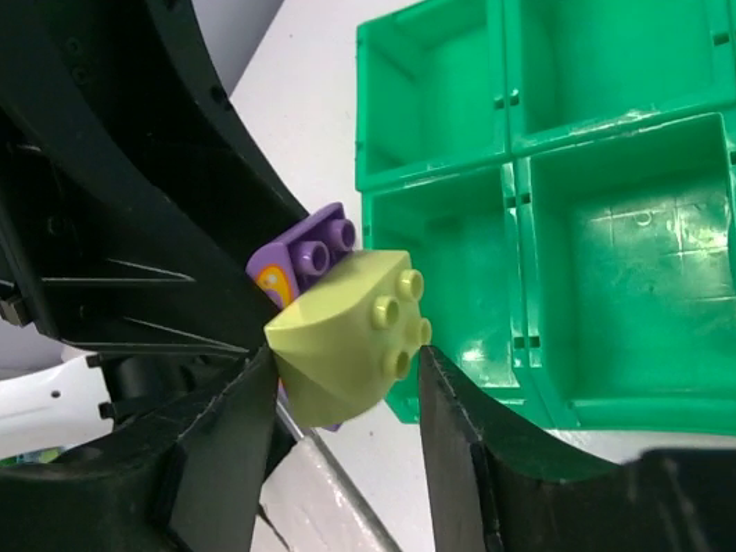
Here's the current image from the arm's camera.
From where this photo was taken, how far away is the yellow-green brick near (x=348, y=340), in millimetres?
137 millimetres

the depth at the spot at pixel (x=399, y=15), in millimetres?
462 millimetres

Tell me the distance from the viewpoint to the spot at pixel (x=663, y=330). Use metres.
0.352 metres

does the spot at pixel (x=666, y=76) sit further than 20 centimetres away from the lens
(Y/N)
Y

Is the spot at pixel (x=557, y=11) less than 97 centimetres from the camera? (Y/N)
Y

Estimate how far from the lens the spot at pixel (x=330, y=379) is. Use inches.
5.4 inches

